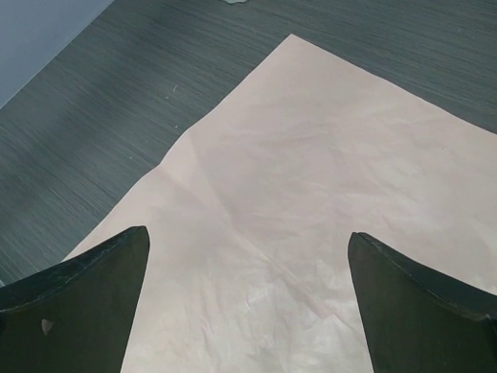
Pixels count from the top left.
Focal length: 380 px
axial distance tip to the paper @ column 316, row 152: 0.238 meters.
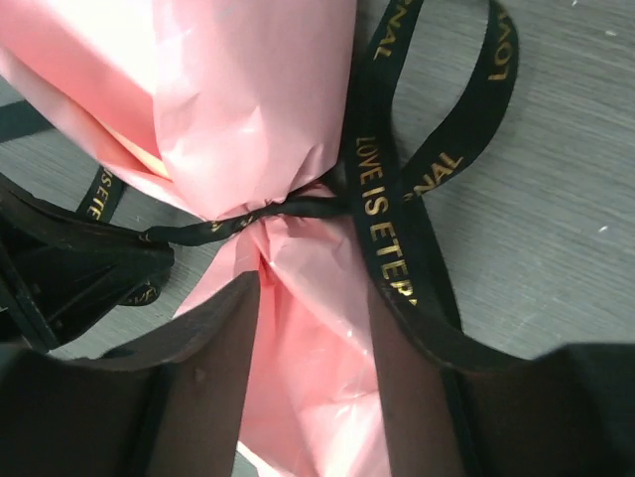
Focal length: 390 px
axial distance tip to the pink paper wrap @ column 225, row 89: 0.051 meters.
